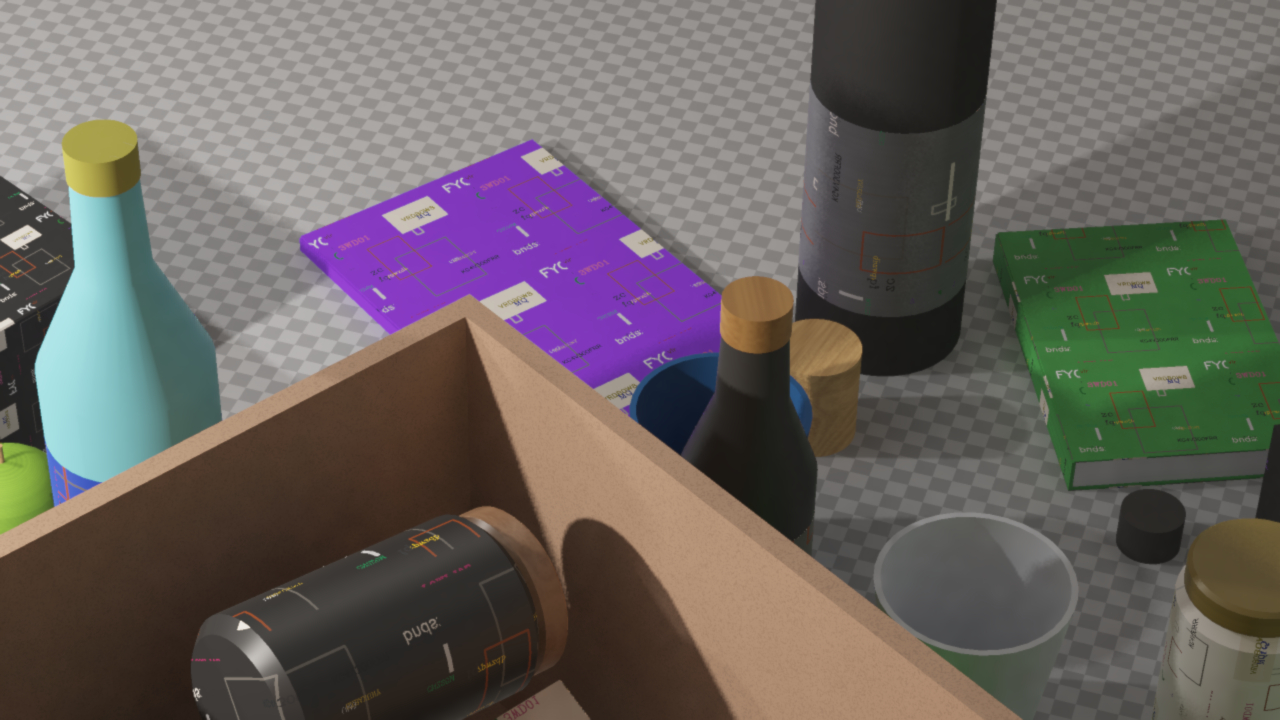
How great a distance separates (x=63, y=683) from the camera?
1206mm

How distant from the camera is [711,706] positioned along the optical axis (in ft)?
4.064

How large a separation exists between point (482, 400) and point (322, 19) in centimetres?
59.8

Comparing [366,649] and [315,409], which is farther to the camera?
[315,409]

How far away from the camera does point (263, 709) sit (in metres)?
1.140

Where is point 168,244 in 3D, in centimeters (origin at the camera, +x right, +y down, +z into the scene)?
(-25.7, -6.3, 165.0)

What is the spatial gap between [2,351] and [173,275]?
0.183 m

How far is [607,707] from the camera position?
51.55 inches

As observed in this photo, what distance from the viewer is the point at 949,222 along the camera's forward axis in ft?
4.995

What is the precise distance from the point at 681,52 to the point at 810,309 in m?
0.282

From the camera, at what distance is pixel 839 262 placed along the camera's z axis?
1.537 meters

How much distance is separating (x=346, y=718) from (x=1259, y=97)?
84.1 cm

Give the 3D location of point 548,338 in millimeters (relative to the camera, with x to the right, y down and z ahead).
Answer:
(-48, -11, 1579)

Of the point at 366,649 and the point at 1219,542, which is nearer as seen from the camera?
the point at 366,649

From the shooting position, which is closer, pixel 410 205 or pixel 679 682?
pixel 679 682

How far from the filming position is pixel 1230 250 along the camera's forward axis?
5.347 ft

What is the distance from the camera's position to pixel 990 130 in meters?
1.744
